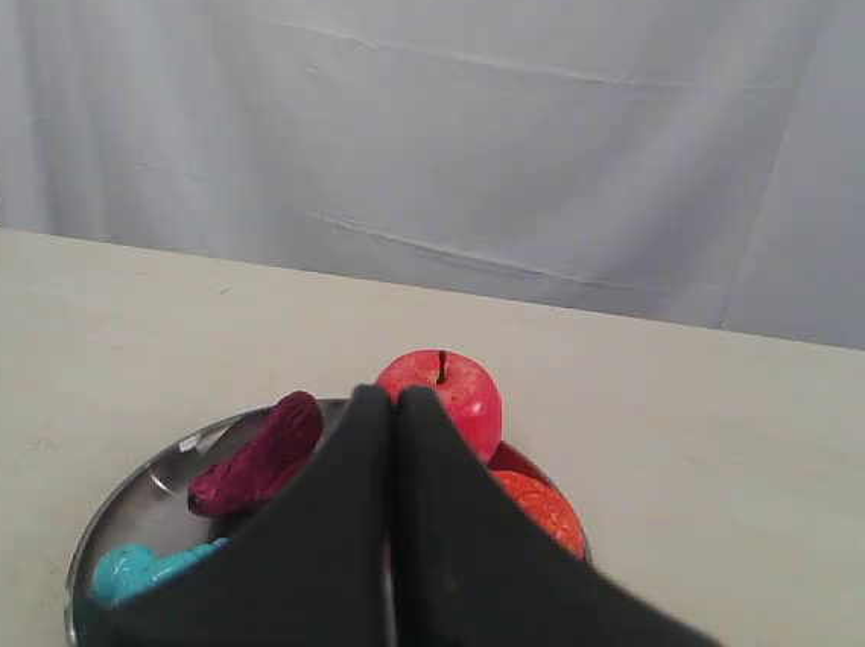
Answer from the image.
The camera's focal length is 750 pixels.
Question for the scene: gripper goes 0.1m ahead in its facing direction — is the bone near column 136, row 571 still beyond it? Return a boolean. True
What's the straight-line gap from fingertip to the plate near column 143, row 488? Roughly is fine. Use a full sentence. From the end effector fingertips to the plate near column 143, row 488 it is 36cm.
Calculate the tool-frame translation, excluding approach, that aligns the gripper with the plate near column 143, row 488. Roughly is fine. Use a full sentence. The in-plane displacement from the gripper axis to the plate near column 143, row 488 amounts to 13cm to the left and 21cm down.
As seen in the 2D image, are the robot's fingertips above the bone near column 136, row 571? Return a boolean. True.
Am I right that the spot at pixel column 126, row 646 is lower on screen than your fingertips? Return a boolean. True.
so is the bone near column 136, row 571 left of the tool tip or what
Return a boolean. True
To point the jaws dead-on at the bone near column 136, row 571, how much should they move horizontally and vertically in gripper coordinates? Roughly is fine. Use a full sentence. To line the gripper up with the bone near column 136, row 571 in its own frame, it should move 11cm to the left and 19cm down.
